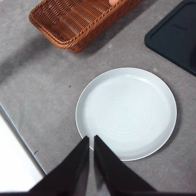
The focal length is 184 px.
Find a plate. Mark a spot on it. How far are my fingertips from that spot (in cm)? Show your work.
Where the fingertips would meet: pixel (91, 141), depth ≈ 12.3 cm
Plate: pixel (126, 114), depth ≈ 35.4 cm
Ahead = object depth − fingertip depth = 35.4 − 12.3 = 23.1 cm
Right of the fingertips ≈ 6.8 cm
Down from the fingertips ≈ 0.3 cm
Straight-line distance = √(ahead² + right² + down²) = √(23.1² + 6.8² + 0.3²) = 24.1 cm
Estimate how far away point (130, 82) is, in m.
0.380
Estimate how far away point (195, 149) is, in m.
0.299
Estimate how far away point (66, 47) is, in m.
0.400
